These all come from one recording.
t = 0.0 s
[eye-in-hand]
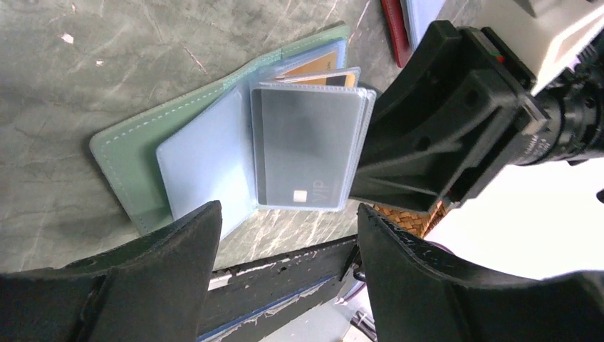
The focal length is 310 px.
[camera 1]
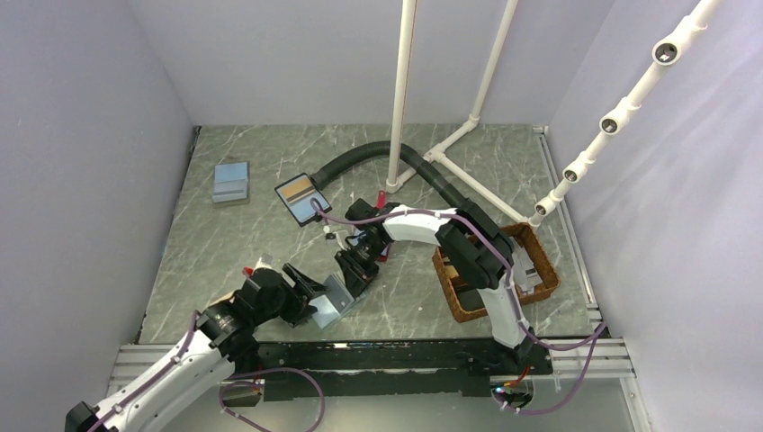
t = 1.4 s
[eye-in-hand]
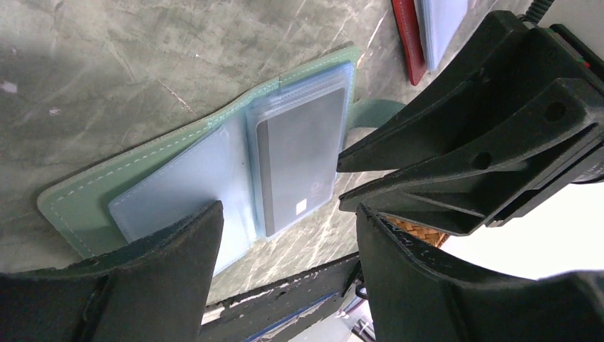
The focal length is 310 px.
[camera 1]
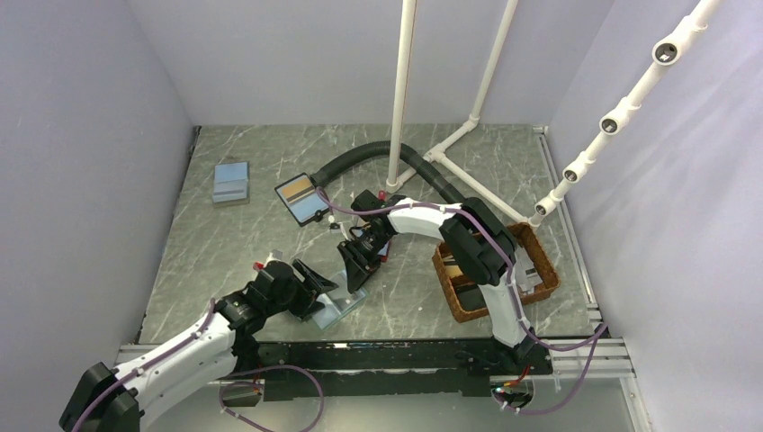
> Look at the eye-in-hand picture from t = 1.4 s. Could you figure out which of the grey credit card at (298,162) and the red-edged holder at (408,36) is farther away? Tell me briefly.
The red-edged holder, I'd say.
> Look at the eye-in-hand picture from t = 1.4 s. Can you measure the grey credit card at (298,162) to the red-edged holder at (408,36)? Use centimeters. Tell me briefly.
Somewhere around 11.8 centimetres.
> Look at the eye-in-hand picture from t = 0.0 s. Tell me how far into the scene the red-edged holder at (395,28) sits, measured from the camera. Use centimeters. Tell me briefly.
The red-edged holder at (395,28) sits about 23.7 centimetres away.
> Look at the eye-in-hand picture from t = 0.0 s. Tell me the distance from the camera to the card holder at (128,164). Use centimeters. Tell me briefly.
13.1 centimetres or so.
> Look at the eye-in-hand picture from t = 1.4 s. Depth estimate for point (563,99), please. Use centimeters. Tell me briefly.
The camera is 11.6 centimetres from point (563,99).
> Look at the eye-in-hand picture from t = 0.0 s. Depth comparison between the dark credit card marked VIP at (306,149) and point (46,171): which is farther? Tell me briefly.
The dark credit card marked VIP at (306,149) is further.
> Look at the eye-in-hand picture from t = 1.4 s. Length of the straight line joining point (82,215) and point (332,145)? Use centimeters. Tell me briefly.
Close to 12.8 centimetres.
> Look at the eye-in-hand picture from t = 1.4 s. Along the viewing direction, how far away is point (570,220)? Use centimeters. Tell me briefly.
About 63.0 centimetres from the camera.
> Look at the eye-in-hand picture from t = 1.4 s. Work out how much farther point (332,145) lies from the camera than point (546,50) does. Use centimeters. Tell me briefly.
Just about 4.9 centimetres.
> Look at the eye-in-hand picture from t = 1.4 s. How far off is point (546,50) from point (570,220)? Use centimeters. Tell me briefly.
68.4 centimetres or so.
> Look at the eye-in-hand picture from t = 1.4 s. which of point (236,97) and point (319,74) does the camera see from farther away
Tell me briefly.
Looks like point (319,74).
